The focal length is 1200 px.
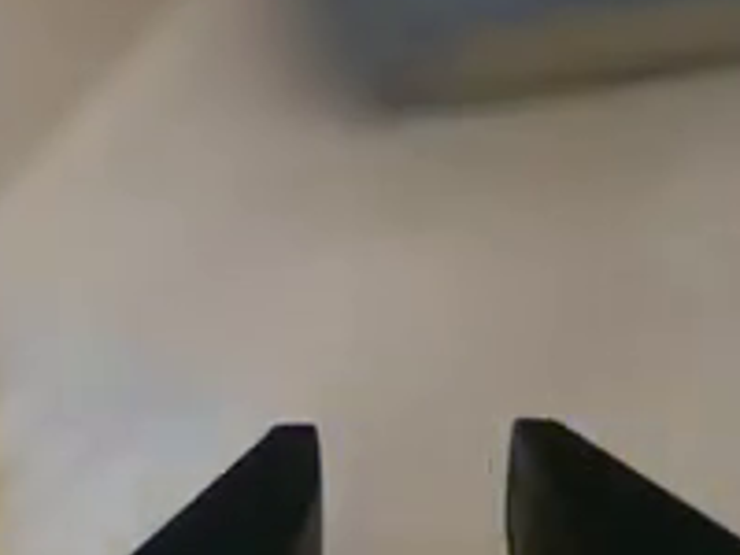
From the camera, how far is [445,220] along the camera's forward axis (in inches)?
13.75

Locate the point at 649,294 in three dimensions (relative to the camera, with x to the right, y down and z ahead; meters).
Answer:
(0.079, 0.005, 0.354)

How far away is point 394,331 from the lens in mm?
339

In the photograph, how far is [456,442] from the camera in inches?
13.12

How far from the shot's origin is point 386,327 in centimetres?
33.9

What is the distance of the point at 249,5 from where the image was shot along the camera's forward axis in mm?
359

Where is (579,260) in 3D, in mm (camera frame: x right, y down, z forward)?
(59, -5, 352)

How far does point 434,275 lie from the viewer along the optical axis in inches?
13.56

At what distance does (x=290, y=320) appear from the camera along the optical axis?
334 millimetres

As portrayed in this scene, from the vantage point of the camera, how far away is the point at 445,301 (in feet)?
1.126

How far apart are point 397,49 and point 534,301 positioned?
8.3 centimetres

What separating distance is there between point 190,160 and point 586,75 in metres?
0.117

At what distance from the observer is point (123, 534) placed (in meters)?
0.309

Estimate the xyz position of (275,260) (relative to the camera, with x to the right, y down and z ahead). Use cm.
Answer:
(-2.7, -0.5, 33.8)

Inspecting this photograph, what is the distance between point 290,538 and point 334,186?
267 mm

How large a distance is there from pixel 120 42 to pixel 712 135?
0.178 m
